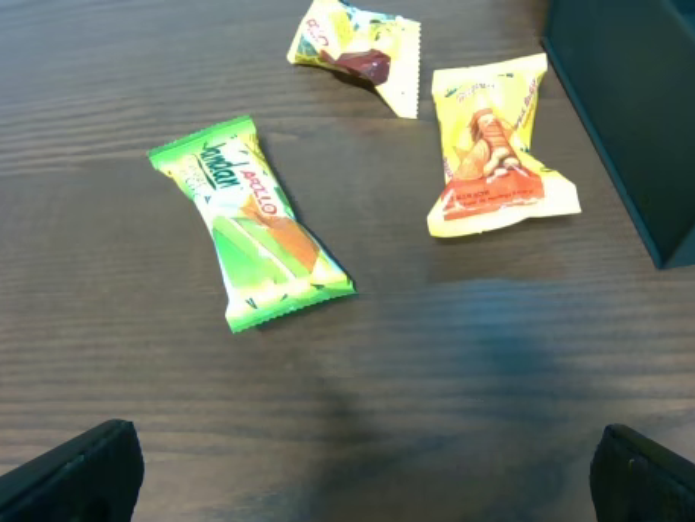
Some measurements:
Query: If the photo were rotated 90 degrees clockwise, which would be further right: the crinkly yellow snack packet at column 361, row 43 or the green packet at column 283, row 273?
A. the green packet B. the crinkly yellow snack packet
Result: B
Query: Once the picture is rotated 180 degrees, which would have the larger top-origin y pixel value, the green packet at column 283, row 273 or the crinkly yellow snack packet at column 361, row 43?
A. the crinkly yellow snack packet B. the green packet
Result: A
